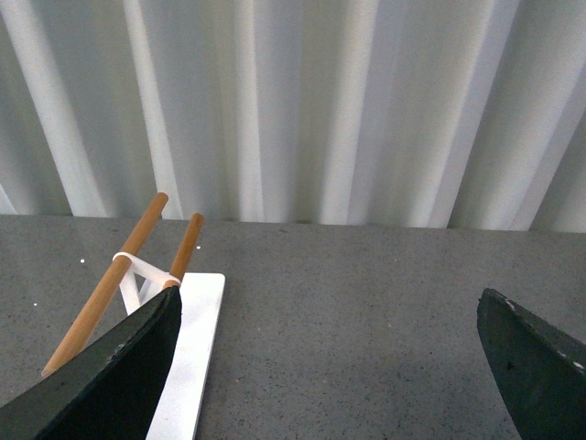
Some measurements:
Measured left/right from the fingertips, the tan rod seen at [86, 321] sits 16.2 cm left.
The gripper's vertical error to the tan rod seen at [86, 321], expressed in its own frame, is 12.7 cm down.
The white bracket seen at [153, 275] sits 28.1 cm from the gripper's fingertips.
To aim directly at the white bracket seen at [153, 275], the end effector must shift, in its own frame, down.
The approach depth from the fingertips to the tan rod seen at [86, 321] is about 12.0 cm.
